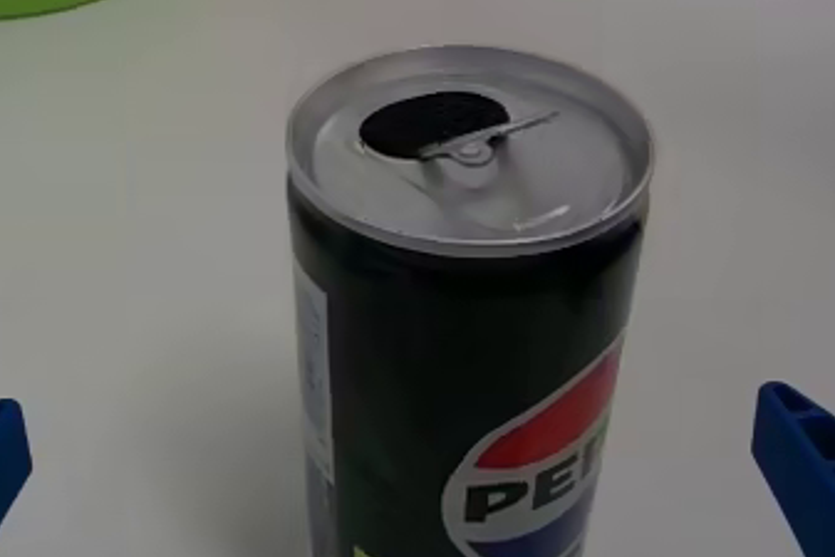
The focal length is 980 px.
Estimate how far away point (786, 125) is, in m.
0.328
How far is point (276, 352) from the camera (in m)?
0.243
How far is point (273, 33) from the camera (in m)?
0.391
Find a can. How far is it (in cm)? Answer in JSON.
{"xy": [467, 271], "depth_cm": 12.2}
